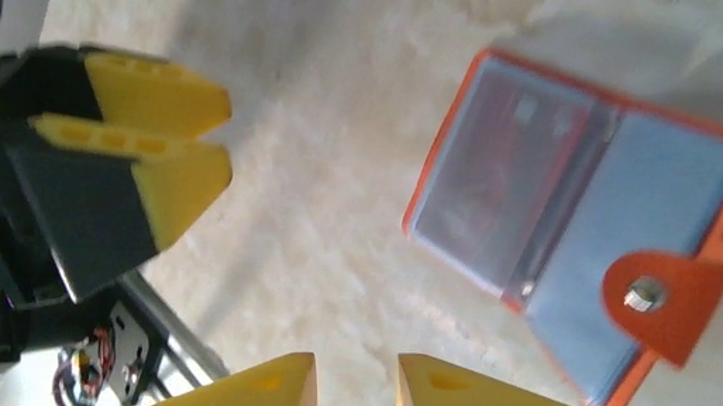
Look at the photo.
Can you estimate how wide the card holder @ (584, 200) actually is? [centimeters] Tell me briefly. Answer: From the image, the width of the card holder @ (584, 200) is estimated at 10 centimeters.
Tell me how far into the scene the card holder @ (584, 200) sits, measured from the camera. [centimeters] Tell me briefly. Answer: The card holder @ (584, 200) sits 22 centimeters from the camera.
